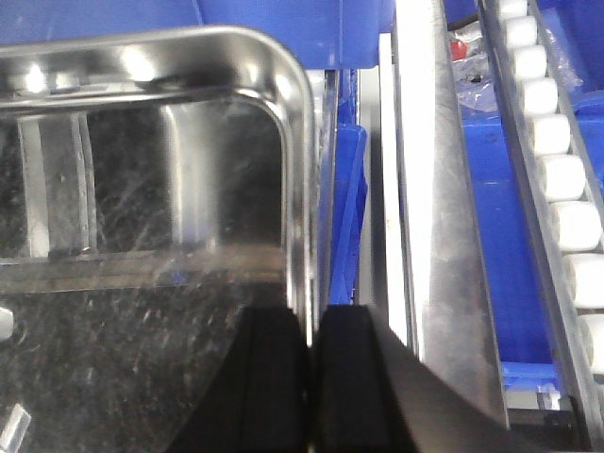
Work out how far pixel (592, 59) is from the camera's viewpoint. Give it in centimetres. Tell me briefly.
Pixel (592, 59) appears at a camera distance of 86.2 cm.
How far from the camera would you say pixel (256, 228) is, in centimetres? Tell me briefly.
The distance between the lens and pixel (256, 228) is 20.7 cm.
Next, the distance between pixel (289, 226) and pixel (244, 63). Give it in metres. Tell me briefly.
In the real scene, pixel (289, 226) and pixel (244, 63) are separated by 0.076 m, point to point.
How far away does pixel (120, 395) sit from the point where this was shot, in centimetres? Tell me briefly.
Pixel (120, 395) sits 19.0 cm from the camera.
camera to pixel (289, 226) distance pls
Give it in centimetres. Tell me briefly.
Pixel (289, 226) has a depth from the camera of 19.7 cm.
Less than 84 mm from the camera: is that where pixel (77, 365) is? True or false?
False.
